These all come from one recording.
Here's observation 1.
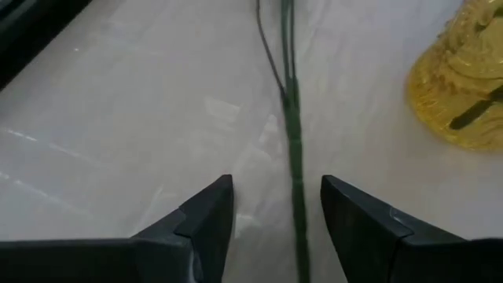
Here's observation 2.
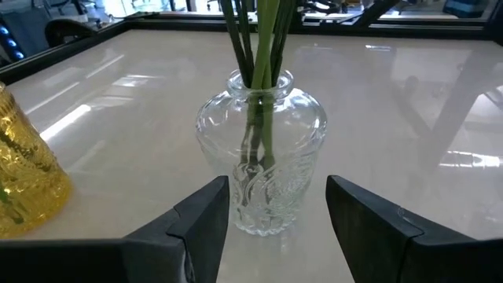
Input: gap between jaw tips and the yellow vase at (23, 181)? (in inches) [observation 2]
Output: 6.7 inches
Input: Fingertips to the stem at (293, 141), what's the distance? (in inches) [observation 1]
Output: 1.0 inches
